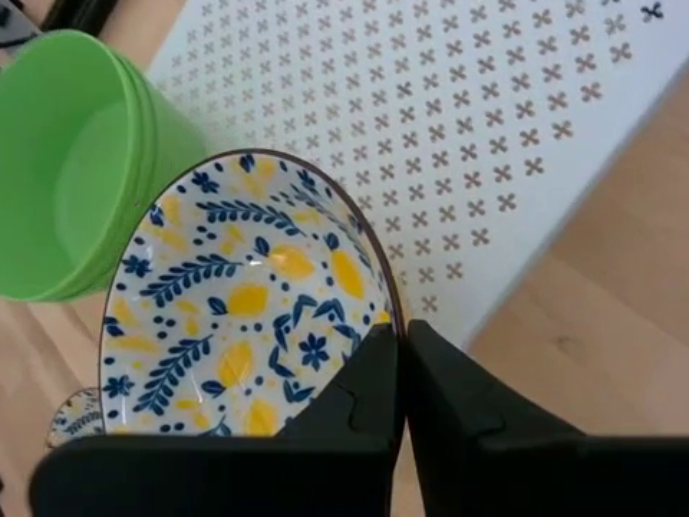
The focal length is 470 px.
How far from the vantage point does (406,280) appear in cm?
18.8

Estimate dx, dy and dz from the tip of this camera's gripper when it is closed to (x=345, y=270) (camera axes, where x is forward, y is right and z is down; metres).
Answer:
(0.042, -0.011, -0.015)

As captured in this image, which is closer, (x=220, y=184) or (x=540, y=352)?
(x=220, y=184)

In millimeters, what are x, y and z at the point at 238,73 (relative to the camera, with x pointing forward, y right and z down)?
(238, -54, -94)

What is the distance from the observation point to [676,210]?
274 millimetres

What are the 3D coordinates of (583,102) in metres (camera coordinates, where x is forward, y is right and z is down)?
(0.167, 0.087, -0.056)

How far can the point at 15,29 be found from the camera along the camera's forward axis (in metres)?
0.568

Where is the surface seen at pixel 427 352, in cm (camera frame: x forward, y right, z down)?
(8.4, 1.5, 1.7)

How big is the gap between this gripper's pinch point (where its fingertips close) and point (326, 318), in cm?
4.9

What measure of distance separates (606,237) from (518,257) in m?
0.154

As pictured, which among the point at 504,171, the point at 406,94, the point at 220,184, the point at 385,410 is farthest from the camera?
the point at 406,94

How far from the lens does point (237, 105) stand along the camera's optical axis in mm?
236

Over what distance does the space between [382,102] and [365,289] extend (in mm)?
97

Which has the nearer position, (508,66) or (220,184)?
(220,184)

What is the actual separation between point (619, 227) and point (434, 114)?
169 mm

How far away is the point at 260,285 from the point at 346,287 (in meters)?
0.034

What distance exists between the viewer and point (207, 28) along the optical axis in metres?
0.252

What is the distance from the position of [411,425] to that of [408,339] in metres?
0.017

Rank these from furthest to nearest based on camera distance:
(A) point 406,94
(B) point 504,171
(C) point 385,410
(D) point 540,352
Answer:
(D) point 540,352, (A) point 406,94, (B) point 504,171, (C) point 385,410

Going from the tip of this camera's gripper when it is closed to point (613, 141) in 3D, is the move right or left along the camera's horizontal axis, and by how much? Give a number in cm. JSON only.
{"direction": "right", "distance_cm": 8.3}

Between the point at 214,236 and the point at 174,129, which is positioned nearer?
the point at 214,236

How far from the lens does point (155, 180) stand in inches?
7.50

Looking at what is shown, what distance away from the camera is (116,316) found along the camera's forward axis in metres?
0.162

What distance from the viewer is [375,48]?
20.6 cm

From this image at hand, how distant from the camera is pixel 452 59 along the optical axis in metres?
0.190

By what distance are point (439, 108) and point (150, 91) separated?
122mm

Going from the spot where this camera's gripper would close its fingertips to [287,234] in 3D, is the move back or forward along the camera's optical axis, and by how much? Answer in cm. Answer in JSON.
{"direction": "forward", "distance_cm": 4.8}
